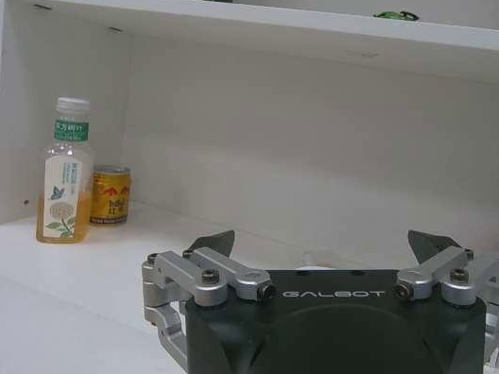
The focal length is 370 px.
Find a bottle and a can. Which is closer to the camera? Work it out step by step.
Bottle: pixel (65, 171), depth ≈ 50.3 cm
Can: pixel (111, 195), depth ≈ 59.0 cm
Comparison: 50.3 < 59.0
Closer: bottle
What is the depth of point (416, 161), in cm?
58.7
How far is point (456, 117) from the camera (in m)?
0.564
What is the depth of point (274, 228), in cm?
66.6
